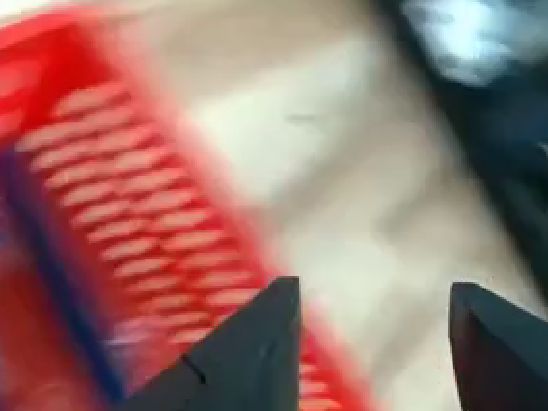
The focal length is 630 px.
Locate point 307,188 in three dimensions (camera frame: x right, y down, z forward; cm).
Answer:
(1.8, -0.9, 32.9)

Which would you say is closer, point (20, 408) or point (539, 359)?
point (539, 359)

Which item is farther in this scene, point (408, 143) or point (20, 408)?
point (408, 143)

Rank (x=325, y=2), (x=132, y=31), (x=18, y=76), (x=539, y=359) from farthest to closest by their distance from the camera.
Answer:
(x=325, y=2) > (x=132, y=31) > (x=18, y=76) > (x=539, y=359)

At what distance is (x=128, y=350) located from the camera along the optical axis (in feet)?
0.78

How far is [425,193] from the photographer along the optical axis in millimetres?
394

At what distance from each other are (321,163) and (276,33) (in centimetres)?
8.0

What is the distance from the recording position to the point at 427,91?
412 millimetres

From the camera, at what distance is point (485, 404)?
8.8 cm

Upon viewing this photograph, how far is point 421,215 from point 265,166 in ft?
0.40

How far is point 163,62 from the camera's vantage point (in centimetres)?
29.7

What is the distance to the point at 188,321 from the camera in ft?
0.78

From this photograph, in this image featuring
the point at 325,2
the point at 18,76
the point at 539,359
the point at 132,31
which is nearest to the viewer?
the point at 539,359

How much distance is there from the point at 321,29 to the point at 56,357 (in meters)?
0.25

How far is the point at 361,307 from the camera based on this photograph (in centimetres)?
32.4

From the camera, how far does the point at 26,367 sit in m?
0.21

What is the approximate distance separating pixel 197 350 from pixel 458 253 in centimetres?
34.2

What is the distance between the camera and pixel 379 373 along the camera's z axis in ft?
1.04

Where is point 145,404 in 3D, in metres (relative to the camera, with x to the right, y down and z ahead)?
(-0.013, 0.020, 0.065)

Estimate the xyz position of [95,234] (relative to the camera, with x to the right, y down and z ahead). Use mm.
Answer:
(-66, 11, 237)

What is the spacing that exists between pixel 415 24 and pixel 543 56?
4.94 inches

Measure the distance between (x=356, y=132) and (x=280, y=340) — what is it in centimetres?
29.8
